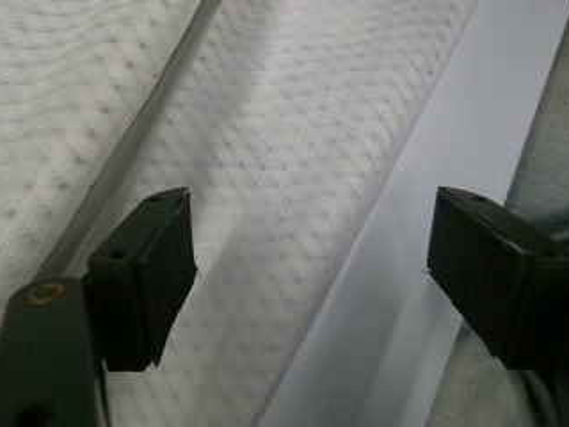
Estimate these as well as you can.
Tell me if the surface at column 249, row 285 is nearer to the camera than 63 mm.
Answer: No.
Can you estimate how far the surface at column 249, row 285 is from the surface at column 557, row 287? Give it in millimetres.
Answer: That's roughly 79 mm.
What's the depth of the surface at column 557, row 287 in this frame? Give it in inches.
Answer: That's 2.7 in.
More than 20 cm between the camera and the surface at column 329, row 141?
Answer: No.
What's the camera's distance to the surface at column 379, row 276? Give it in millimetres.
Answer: It's about 122 mm away.
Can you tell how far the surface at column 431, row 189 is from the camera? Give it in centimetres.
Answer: Around 12.9 cm.
